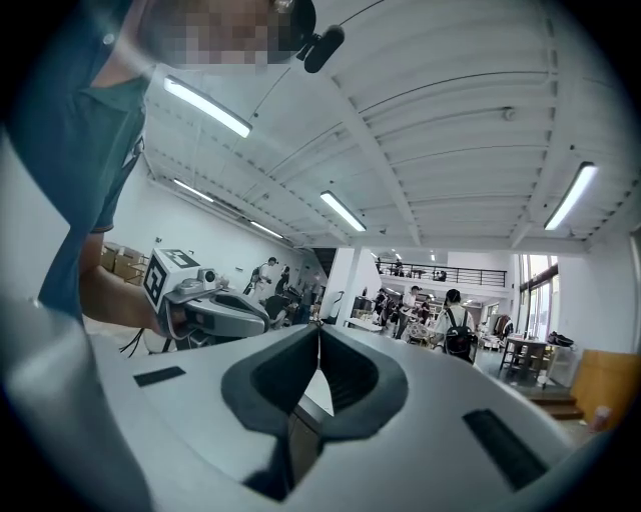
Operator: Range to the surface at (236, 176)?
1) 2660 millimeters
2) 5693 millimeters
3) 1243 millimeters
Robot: 1
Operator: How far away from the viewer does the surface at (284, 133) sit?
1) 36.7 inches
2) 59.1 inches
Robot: 2
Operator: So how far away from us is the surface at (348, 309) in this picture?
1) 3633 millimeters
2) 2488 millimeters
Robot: 1
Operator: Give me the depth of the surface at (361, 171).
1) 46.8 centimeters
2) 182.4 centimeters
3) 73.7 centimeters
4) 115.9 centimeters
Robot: 2
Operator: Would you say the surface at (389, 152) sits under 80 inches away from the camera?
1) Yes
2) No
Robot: 1
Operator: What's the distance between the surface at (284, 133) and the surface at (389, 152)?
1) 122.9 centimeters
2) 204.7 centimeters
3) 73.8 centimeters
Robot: 1
